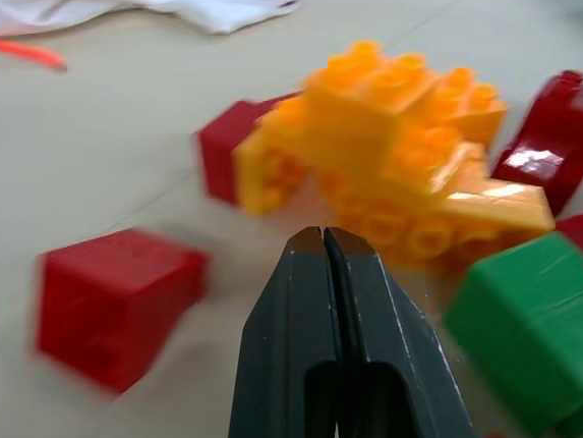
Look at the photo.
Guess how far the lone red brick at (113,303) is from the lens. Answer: 0.095 meters
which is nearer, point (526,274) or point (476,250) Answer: point (526,274)
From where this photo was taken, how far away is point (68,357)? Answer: 0.100 meters
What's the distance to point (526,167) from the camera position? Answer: 0.143 meters
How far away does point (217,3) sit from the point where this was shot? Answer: 0.306 meters
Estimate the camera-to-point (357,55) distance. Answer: 0.121 meters
